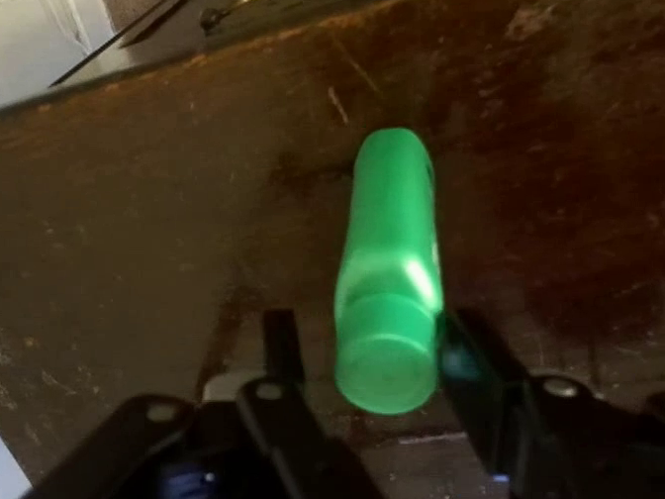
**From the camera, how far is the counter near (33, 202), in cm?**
26.4

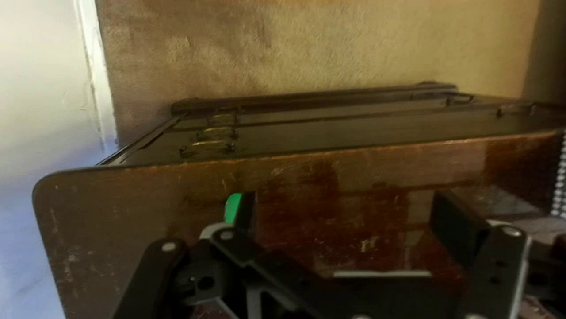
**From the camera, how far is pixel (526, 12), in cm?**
113.1

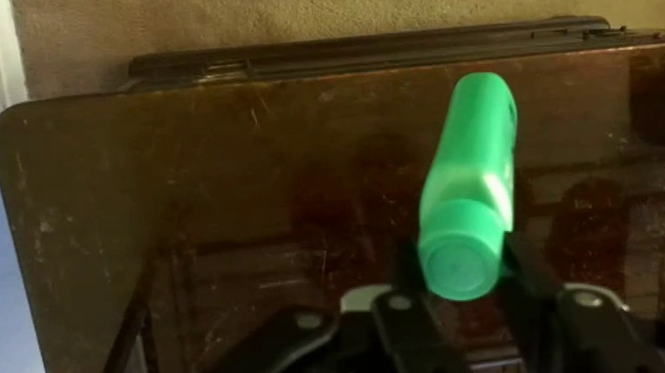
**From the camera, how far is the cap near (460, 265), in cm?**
16.1

